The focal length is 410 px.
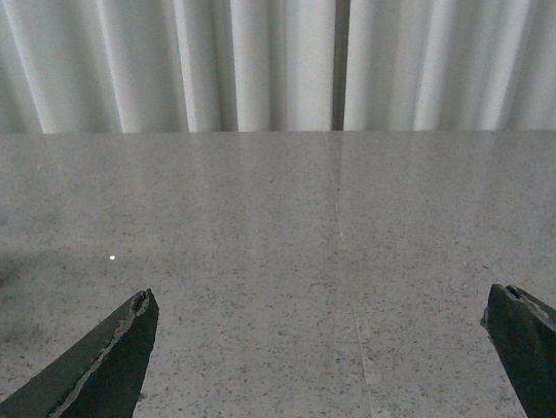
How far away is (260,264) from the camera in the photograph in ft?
1.216

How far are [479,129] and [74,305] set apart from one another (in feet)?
2.137

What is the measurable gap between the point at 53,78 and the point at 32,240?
1.203ft

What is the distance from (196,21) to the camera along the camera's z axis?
0.616 meters

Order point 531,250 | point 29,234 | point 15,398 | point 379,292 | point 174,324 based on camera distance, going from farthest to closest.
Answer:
point 29,234, point 531,250, point 379,292, point 174,324, point 15,398

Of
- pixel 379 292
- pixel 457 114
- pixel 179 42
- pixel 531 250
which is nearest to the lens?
pixel 379 292

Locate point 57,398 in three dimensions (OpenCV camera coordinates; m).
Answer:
(-0.035, 0.030, 0.064)

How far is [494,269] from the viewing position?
35.8 cm

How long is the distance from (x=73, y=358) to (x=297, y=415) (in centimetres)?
20.3

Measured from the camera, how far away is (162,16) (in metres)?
0.644

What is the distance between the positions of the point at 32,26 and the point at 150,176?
12.60 inches

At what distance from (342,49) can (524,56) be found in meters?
0.279

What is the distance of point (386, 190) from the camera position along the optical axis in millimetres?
486

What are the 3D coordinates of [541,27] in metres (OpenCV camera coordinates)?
(0.396, -0.273, 0.611)

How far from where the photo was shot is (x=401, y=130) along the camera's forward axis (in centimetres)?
69.6

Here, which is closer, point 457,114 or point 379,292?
point 379,292

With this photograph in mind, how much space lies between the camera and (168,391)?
26.0 centimetres

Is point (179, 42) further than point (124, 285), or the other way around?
point (179, 42)

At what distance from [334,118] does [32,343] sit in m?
0.546

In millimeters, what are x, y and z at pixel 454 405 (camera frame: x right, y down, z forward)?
(108, 119, 248)

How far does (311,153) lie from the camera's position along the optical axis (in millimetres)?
591

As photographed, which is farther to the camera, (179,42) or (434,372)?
(179,42)

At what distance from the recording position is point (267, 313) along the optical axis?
0.317 meters
